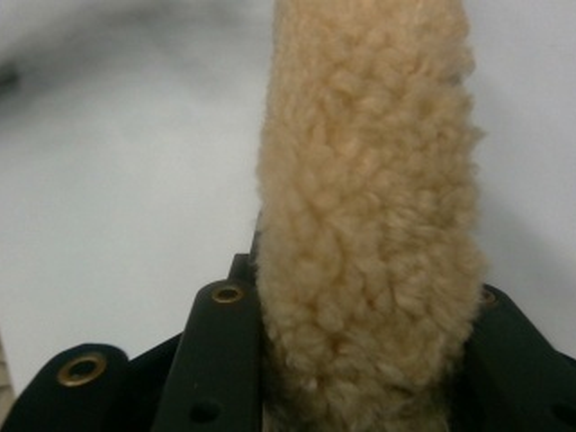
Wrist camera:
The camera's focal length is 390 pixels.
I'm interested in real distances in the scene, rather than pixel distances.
Can you estimate how far the spot at pixel (488, 204) is from the spot at pixel (359, 348)? 13.6 cm
What's the range from the camera to the spot at pixel (139, 117)? 24.2 cm
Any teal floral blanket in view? no
I want to know how far the fleece at (369, 180) is from the camera. 7.2 cm
